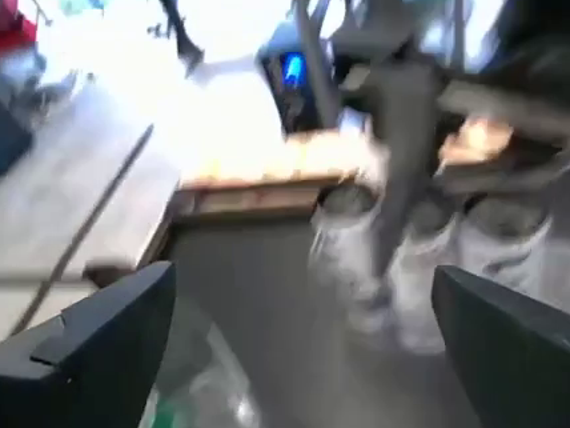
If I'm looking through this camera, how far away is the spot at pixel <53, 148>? 3.30 m
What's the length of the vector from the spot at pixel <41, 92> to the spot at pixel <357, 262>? 4.71 m
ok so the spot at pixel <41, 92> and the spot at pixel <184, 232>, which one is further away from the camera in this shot the spot at pixel <41, 92>
